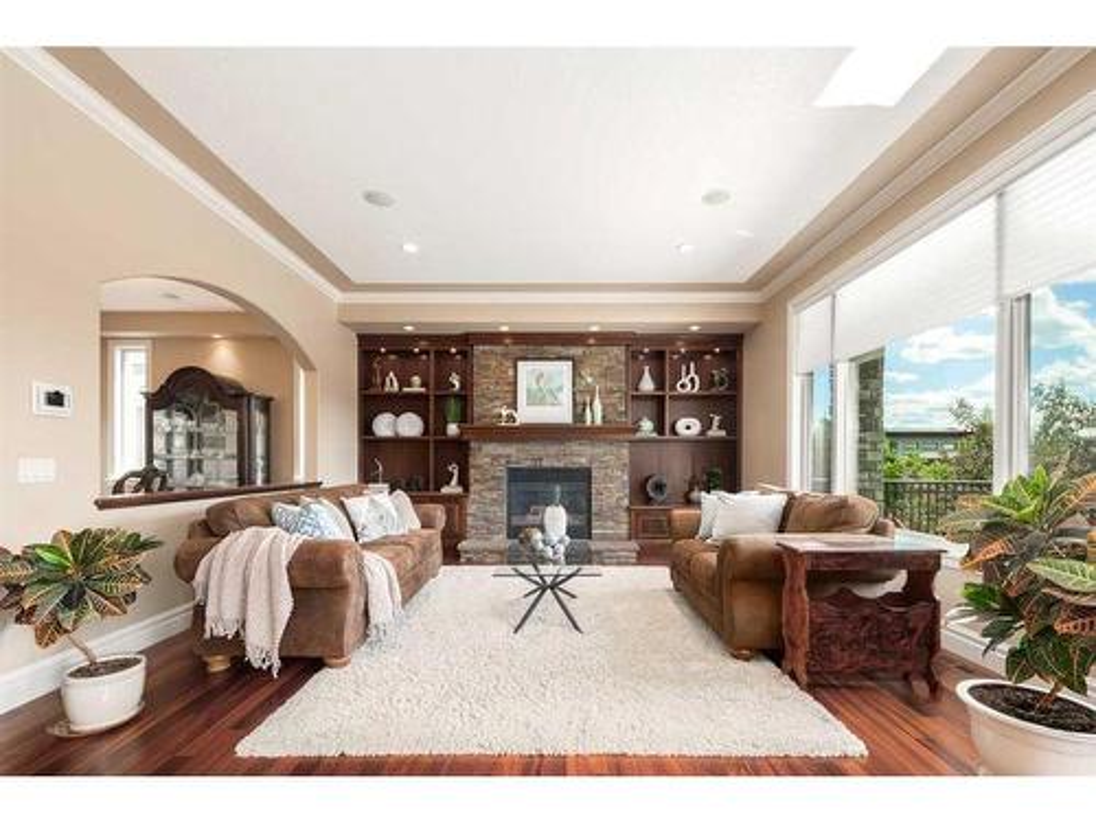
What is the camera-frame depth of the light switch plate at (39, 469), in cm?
225.8
